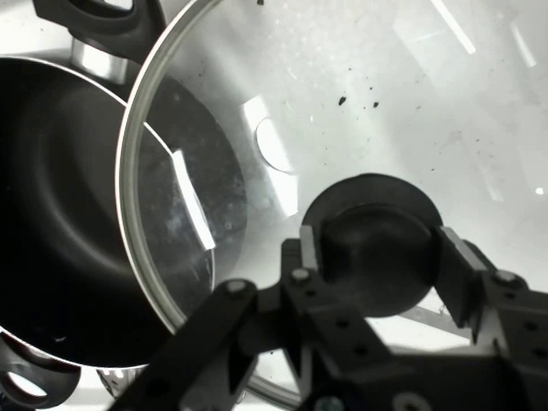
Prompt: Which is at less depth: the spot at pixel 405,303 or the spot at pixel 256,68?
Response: The spot at pixel 405,303.

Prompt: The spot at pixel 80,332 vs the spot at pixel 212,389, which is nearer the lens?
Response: The spot at pixel 212,389.

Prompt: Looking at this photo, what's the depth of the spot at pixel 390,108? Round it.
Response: Approx. 31 centimetres.

